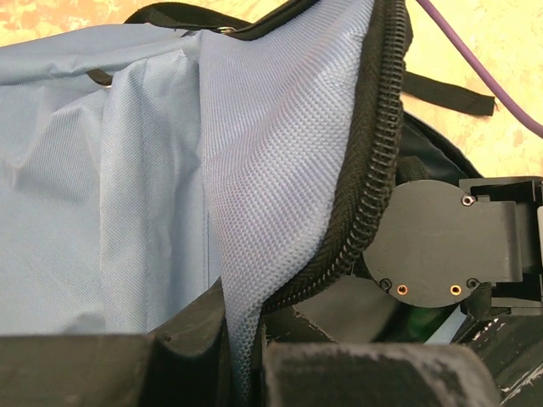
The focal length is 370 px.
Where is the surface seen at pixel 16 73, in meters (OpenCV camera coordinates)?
(-0.214, -0.109, 0.304)

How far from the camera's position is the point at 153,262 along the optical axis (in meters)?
0.275

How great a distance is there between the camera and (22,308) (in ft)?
0.937

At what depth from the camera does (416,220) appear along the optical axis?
0.159 meters

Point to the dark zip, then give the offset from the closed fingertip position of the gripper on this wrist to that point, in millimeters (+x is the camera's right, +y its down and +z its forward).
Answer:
(369, 170), offset (30, -33, -63)

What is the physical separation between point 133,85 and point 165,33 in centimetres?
6.3

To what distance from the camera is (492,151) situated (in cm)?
38.1

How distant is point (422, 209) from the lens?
159mm

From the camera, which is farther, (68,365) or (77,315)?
(77,315)

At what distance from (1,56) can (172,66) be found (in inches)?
6.13

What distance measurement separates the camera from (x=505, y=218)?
0.154 metres

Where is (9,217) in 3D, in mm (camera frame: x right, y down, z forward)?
(-212, 11, 294)

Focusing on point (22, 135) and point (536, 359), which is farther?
point (536, 359)

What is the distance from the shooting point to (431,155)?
0.919 feet

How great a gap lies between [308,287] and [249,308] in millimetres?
16

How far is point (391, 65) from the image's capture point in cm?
8.8

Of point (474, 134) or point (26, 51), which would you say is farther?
point (474, 134)

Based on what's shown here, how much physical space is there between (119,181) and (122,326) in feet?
0.343
